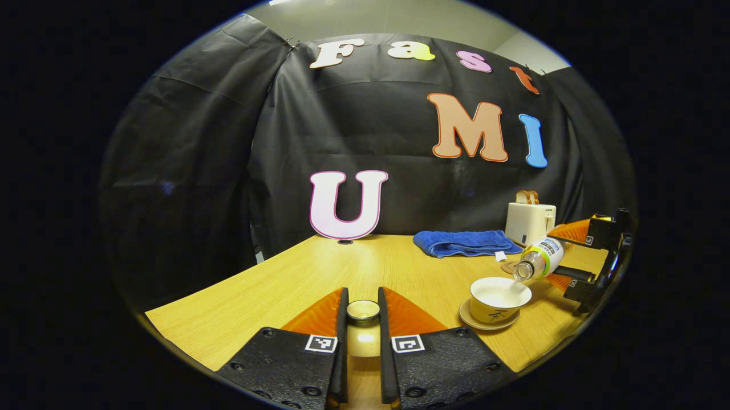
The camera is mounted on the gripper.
How far away does point (399, 274) sit from the point where this was shot (mm)?

341

Estimate how far from the lens point (446, 158) is. Measure in mm.

619

What depth would a depth sensor at the camera report for point (375, 253) (mm)?

484

